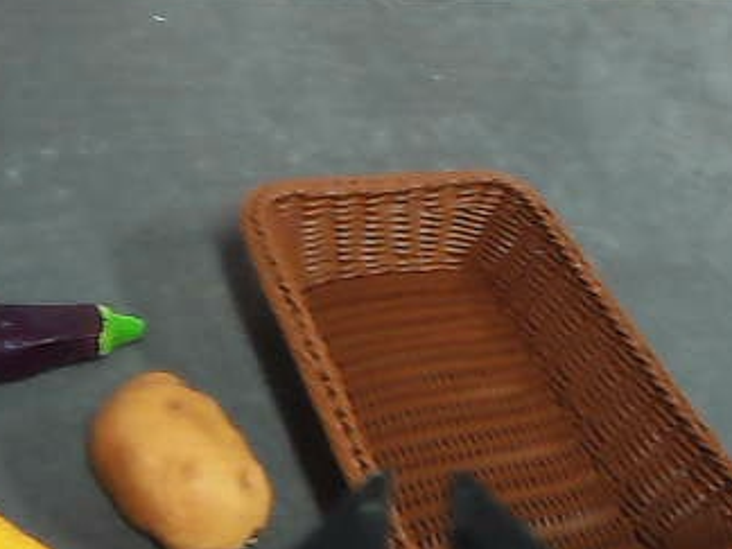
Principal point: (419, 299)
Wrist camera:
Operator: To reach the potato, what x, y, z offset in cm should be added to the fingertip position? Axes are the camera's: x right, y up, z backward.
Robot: (-10.5, -4.2, -30.3)
